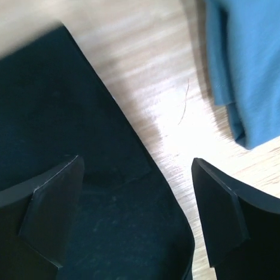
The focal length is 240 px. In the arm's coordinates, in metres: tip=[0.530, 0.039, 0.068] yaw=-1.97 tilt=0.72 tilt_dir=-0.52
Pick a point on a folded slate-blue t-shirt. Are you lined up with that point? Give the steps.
Folded slate-blue t-shirt: at (271, 59)
Going straight down, the gripper lands at: (131, 150)
Offset right in the image ≈ 0.095 m
Offset up in the image ≈ 0.070 m
Image right, in the arm's axes = (cos(yaw), sin(yaw)) = (cos(-1.97), sin(-1.97)) = (-0.389, -0.921)
Image up, in the arm's axes = (-sin(yaw), cos(yaw)) = (0.921, -0.389)
Move = offset right × image right + offset up × image up = 0.095 × (-0.389, -0.921) + 0.070 × (0.921, -0.389) = (0.028, -0.115) m
Goal = tip + move = (0.530, 0.039) + (0.028, -0.115) = (0.558, -0.076) m
Length of the move = √(0.028² + (-0.115)²) = 0.118 m
Lined up (within 0.02 m)? 0.118 ≥ 0.02, so no
